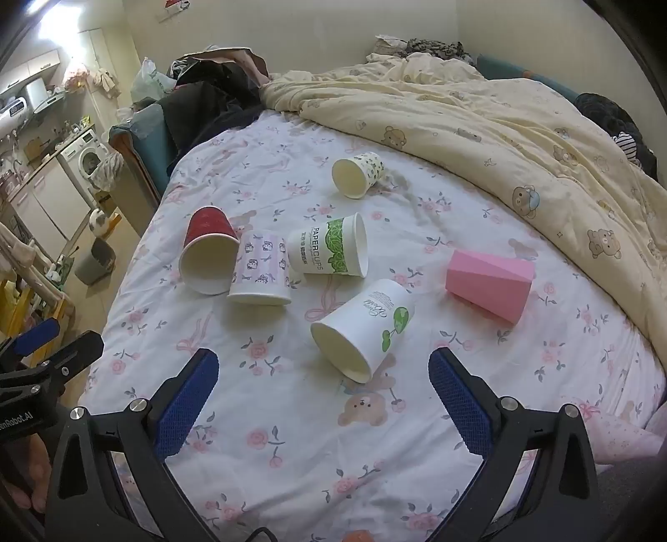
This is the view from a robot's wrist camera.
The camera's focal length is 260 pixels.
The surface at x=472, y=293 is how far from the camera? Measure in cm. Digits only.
24.6
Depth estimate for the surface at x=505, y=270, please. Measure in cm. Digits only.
21.2
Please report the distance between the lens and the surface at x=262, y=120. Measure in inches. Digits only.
29.1
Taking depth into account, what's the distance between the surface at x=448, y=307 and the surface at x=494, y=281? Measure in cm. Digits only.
6.5
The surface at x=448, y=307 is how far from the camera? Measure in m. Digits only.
0.267
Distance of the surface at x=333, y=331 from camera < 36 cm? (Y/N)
Y
